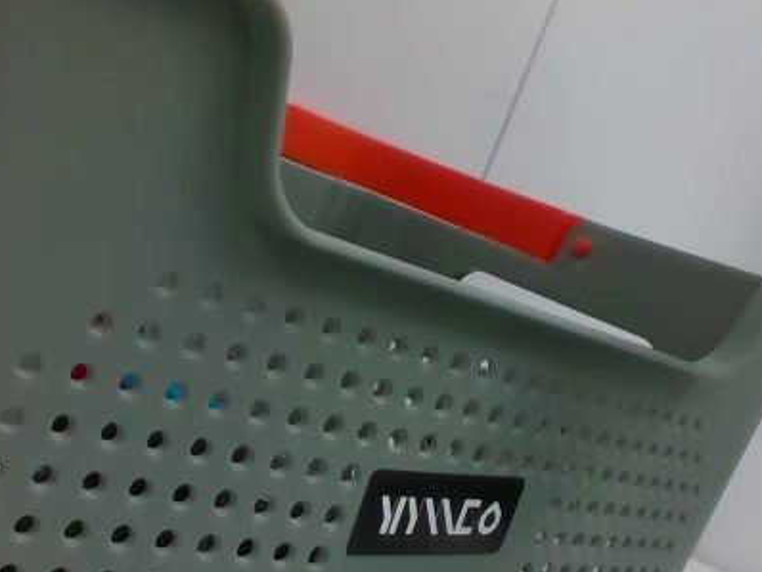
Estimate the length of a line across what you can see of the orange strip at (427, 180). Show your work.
Actual size ~ 2.1 cm
Opposite edges: (417, 206), (434, 164)
Size in pixels = sqrt((434 - 417)**2 + (206 - 164)**2) = 45 px
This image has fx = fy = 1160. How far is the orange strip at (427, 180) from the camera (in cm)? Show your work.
Depth = focal length * actual size / size in pixels = 1160 * 2.1 / 45 = 54.1 cm
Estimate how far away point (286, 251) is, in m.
0.22
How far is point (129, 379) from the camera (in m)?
0.22
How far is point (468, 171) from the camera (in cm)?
61.0
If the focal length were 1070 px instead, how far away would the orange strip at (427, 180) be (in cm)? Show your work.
Depth = focal length * actual size / size in pixels = 1070 * 2.1 / 45 = 49.9 cm
